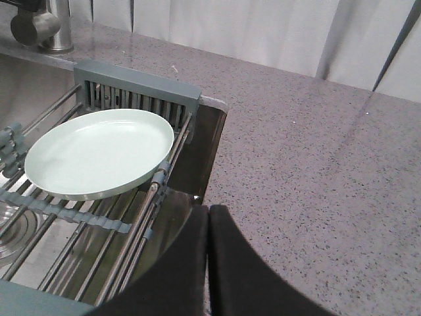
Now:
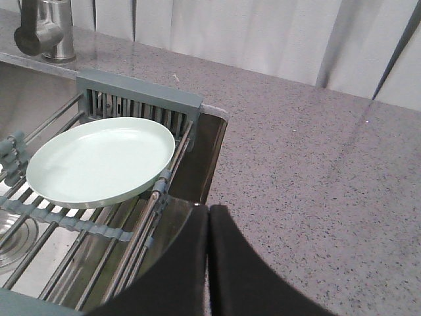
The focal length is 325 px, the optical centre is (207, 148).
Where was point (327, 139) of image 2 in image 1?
[326, 131]
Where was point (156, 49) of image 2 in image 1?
[154, 40]
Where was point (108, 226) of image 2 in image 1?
[107, 217]
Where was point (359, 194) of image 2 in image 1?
[359, 186]
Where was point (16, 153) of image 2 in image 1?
[14, 144]
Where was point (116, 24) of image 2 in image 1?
[114, 15]
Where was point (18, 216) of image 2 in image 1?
[17, 208]
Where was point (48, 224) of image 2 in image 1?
[47, 215]
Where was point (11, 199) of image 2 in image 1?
[9, 191]
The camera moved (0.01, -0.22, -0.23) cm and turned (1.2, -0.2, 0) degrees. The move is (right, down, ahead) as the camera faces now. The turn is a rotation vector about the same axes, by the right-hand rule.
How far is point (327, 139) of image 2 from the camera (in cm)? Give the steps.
In image 1: (326, 131)
Lens distortion: small
Without the rotation = (326, 131) rotated by (-1.2, 0.2, 0) degrees = (327, 138)
Shift in y = 138 − 139 = -1 px, too small to triangulate
Depth ≈ 48.2 cm
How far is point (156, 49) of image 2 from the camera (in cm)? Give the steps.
In image 1: (154, 40)
Lens distortion: small
Without the rotation = (154, 40) rotated by (-1.2, 0.2, 0) degrees = (156, 48)
Shift in y = 48 − 49 = -1 px, too small to triangulate
Depth ≈ 64.1 cm
